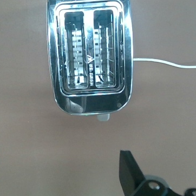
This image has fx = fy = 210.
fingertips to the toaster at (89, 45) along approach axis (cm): 24.2
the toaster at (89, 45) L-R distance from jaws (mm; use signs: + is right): 41
